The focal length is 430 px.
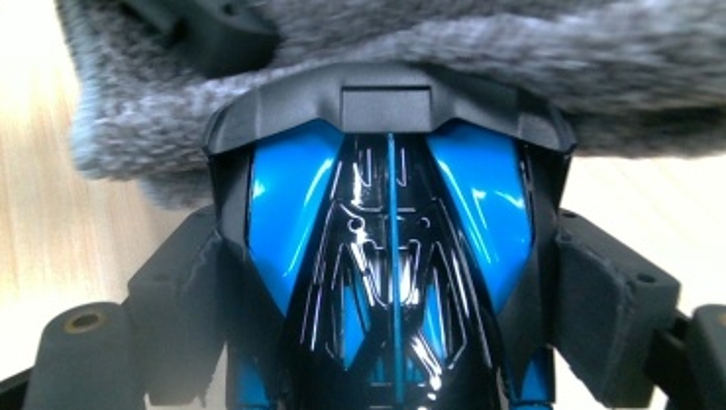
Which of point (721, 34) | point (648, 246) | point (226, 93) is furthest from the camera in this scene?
point (648, 246)

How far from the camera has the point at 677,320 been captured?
66mm

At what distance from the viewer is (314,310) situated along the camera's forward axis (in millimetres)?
75

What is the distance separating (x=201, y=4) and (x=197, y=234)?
45mm

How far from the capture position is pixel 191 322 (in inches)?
2.51

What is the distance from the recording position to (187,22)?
0.283ft

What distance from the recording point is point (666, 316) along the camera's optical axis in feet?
0.211

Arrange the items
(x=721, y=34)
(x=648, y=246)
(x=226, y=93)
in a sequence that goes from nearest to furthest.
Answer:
(x=721, y=34) → (x=226, y=93) → (x=648, y=246)

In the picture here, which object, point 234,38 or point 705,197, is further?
point 705,197

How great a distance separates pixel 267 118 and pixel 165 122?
0.030 m

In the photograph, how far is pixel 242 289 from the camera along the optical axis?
7.6 centimetres

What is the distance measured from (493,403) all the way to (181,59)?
93 mm

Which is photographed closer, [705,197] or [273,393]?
[273,393]

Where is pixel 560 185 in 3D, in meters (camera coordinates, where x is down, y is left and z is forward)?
(-0.004, -0.036, 0.080)

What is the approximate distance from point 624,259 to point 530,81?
0.035 meters

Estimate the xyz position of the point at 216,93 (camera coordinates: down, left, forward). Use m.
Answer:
(-0.025, 0.033, 0.093)

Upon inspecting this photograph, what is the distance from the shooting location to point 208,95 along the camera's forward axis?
0.304ft

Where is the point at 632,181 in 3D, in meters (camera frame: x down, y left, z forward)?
(-0.010, -0.110, 0.179)

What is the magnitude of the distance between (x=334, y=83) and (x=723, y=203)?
17.2 centimetres

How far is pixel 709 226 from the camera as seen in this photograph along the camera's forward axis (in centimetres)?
16.8

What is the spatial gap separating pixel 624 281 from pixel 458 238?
25mm

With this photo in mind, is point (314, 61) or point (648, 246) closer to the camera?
point (314, 61)

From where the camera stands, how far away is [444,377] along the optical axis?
0.073m
